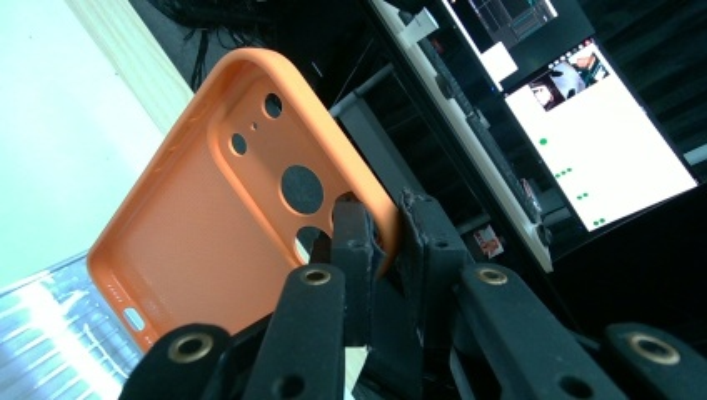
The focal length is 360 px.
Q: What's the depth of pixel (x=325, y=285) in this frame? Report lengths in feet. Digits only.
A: 0.2
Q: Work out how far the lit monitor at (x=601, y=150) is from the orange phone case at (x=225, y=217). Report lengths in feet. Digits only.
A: 4.8
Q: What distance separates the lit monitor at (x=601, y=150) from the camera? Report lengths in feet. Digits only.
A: 4.1
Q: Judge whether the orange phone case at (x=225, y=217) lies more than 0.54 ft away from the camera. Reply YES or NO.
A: NO
